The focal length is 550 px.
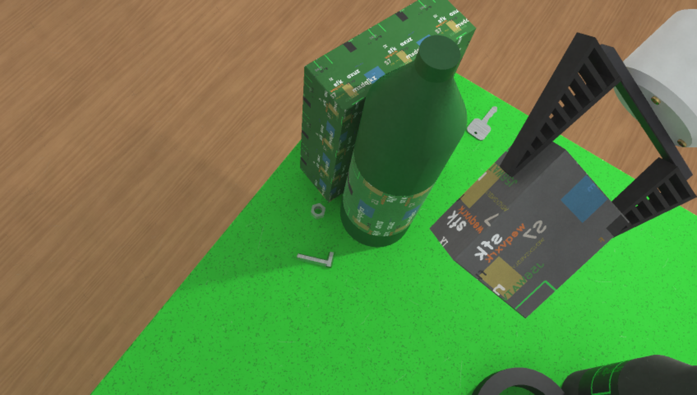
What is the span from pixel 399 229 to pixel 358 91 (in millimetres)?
183

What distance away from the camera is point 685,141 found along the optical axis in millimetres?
286

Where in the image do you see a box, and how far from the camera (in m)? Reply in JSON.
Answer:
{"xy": [528, 227], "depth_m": 0.283}

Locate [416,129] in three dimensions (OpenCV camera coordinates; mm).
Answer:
(53, -53, 425)

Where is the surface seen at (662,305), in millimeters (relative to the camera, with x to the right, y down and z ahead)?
(380, 131, 662)

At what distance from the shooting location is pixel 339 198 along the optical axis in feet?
2.21

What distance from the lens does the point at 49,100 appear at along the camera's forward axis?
1.53 meters

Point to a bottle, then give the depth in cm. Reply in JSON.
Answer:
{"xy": [403, 143], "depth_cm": 43.5}

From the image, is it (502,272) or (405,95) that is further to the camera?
(405,95)

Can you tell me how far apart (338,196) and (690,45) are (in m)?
0.45

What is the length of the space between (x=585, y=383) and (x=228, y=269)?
1.316 ft

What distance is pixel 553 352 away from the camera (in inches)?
24.63

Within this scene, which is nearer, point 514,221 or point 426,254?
point 514,221

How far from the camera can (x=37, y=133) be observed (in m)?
1.49

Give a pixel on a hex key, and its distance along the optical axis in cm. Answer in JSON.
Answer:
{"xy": [317, 260], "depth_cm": 63.3}

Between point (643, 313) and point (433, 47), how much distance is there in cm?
46.7

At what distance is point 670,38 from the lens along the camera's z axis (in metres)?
0.27

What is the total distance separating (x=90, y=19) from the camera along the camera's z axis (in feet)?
5.42

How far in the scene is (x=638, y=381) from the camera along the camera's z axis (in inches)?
18.81

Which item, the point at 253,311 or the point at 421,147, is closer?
the point at 421,147
